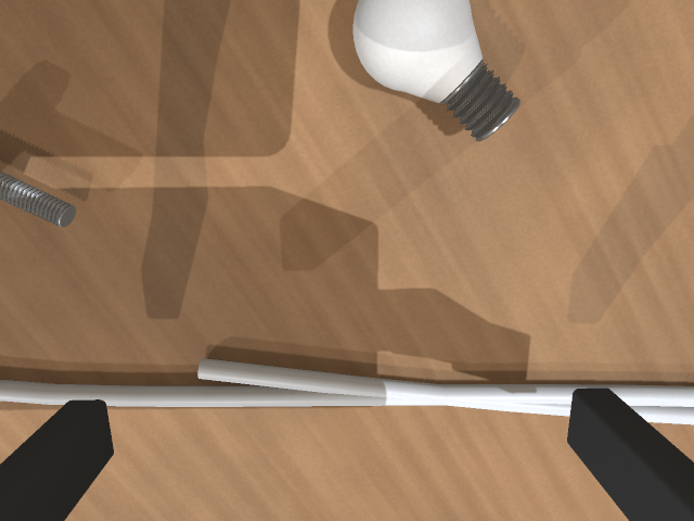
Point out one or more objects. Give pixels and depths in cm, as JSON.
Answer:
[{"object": "bulb", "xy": [433, 59], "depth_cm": 8.2}, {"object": "bolt", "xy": [36, 201], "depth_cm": 10.1}]

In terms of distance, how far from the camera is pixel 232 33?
0.329 feet

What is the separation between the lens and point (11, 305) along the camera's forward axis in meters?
0.117

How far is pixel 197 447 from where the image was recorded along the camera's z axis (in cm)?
12.8

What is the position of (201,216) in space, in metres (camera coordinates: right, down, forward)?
(-0.037, -0.011, 0.111)

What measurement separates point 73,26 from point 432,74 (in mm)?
82

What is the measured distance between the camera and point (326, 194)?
0.109 meters

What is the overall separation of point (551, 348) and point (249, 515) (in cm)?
10.1

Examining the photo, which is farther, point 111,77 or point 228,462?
point 228,462

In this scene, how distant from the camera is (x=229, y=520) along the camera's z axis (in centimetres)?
13.4

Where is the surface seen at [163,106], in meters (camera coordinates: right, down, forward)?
(-0.044, -0.036, 0.104)

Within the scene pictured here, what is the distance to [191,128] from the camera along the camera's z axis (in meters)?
0.106

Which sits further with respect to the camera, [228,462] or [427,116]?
[228,462]

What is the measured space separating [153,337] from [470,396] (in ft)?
0.284

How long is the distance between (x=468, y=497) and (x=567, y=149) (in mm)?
102

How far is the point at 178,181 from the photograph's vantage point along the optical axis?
10.9 cm

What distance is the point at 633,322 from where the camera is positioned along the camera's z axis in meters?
0.117
